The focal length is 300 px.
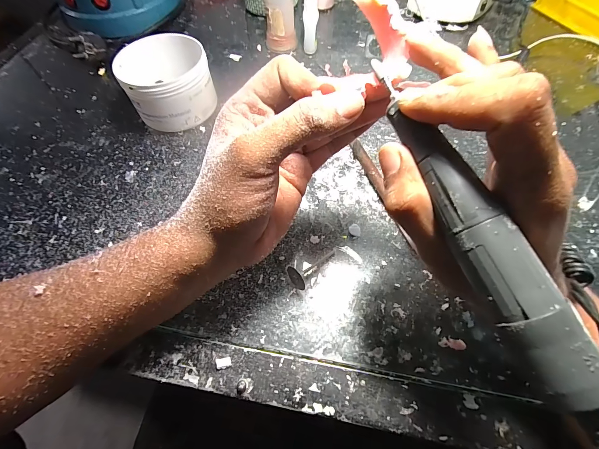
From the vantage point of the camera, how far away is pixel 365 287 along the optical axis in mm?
241

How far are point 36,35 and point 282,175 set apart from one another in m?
0.515

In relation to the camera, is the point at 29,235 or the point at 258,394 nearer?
the point at 258,394

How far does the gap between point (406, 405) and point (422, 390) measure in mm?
16

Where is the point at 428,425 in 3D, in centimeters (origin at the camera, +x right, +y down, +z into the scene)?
(8.4, 13.2, 19.4)

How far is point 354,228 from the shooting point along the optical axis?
267 mm

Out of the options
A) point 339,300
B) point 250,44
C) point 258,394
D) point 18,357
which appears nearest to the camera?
point 18,357

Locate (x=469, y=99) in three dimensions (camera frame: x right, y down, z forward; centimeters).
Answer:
(6.5, -4.8, 11.3)

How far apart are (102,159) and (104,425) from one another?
0.939m

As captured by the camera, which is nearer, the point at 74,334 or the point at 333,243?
the point at 74,334

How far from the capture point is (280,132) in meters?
0.148

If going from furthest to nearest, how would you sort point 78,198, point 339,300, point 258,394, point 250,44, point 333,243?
point 250,44 > point 78,198 > point 333,243 > point 339,300 > point 258,394

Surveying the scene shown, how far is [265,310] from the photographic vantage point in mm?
233

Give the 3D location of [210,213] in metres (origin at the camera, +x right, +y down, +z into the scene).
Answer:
(-0.049, -0.006, 0.162)

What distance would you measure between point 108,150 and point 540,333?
388 millimetres

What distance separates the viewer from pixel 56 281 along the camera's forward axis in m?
0.170

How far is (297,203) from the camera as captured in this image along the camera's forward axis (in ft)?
0.692

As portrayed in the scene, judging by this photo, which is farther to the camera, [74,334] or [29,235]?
[29,235]

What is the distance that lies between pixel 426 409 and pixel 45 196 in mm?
382

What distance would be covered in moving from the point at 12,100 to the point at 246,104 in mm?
386

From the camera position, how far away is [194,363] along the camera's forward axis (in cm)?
21.7

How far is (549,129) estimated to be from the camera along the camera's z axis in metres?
0.104

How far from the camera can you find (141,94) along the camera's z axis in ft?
0.959
